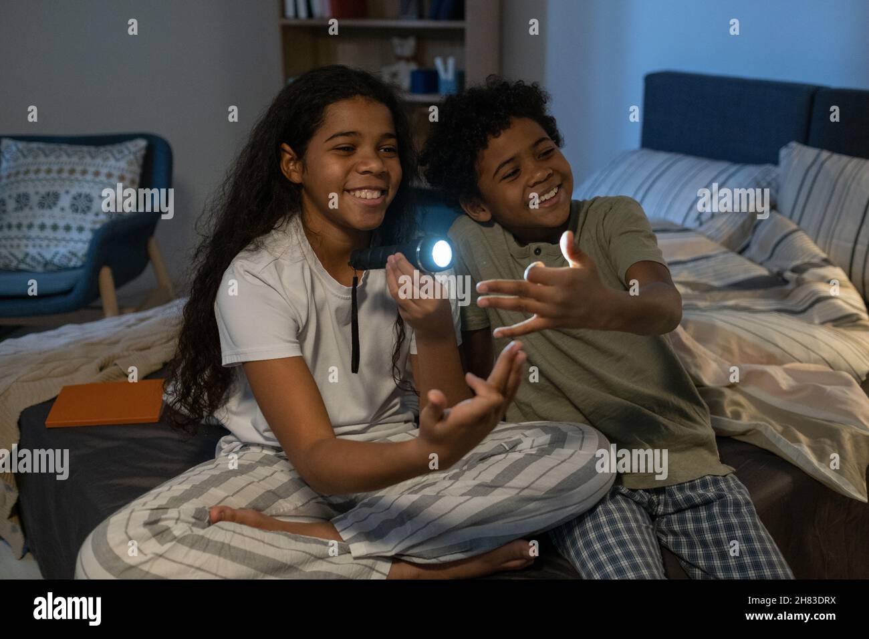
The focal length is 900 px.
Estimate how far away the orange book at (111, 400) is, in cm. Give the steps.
Edge pixels: (51, 407), (163, 400)
Actual size ~ 20.5 cm
Size in the image = sqrt((163 - 51)**2 + (407 - 400)**2) = 112 px
Depth = focal length * actual size / size in the image = 900 * 20.5 / 112 = 164.7 cm
